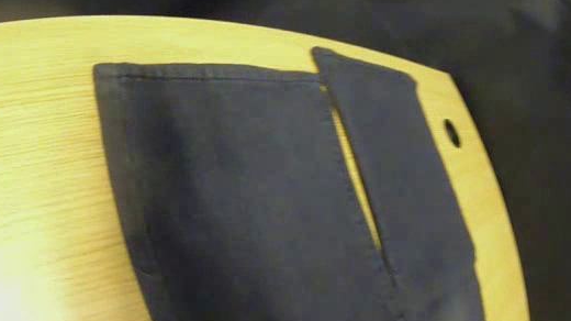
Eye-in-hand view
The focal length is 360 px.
Compute the depth of the flat jeans at pixel (267, 258) in camera coordinates. Tell me briefly.
Maybe 23.2 centimetres.
Of the spot at pixel (365, 35) and the spot at pixel (495, 35), which sits deeper in the scene? Tell me briefly.
The spot at pixel (365, 35), I'd say.
What distance is the spot at pixel (530, 243) from the camera at? Tell me briefly.
About 57.4 centimetres.
Say the depth of the spot at pixel (486, 214). Tell me briefly.
Approximately 53.1 centimetres.
What is the direct line distance between the flat jeans at pixel (267, 258) and the spot at pixel (183, 257)? Tell me briefly.
Looks like 6.1 centimetres.
From the camera, how far is the spot at pixel (183, 257)? Tell me briefly.
Looks like 19.8 centimetres.
Estimate depth: the spot at pixel (101, 181). Answer in a sentence.
That's 19.1 centimetres.
